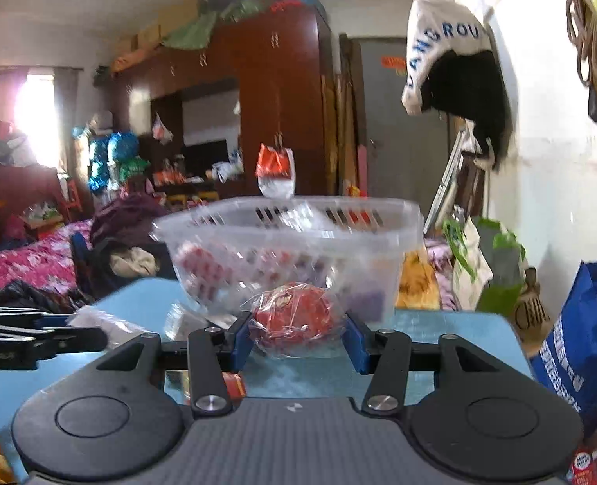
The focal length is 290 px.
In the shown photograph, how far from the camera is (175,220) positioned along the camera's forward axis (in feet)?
1.13

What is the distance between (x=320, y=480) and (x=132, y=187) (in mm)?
3292

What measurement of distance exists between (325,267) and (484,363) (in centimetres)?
16.6

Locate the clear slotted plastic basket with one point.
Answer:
(404,218)

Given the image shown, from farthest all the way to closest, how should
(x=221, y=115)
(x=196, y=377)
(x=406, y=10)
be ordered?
(x=221, y=115), (x=406, y=10), (x=196, y=377)

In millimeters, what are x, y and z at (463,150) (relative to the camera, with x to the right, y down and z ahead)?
(790, -443, 1188)

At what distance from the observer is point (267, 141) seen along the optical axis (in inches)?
95.86

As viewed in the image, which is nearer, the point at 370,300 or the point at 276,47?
the point at 370,300

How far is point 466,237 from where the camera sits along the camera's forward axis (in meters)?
0.70

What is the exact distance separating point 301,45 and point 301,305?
2.61 m

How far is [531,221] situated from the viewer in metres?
0.78

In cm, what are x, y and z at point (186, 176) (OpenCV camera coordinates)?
(-122.9, -72.5, 297.6)

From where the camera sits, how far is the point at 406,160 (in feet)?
7.96

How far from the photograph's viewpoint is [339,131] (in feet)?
8.20

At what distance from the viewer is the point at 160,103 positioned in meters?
2.80

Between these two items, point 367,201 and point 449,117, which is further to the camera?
point 449,117

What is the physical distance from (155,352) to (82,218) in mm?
3716

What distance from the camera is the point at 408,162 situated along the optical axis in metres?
2.42
